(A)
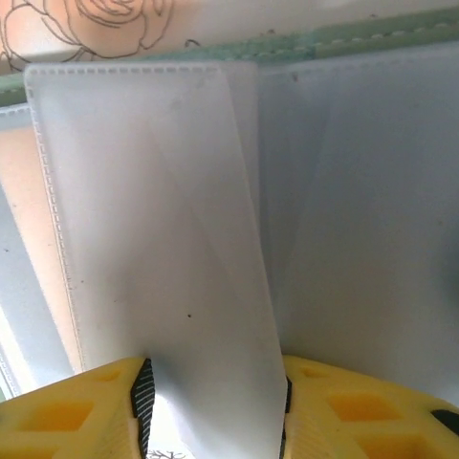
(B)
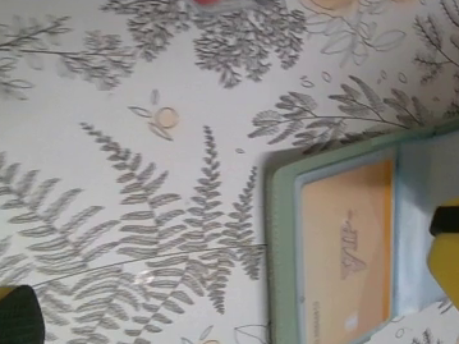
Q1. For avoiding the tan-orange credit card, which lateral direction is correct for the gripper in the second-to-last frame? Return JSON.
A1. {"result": "right"}

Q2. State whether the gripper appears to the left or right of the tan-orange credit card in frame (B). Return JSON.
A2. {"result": "left"}

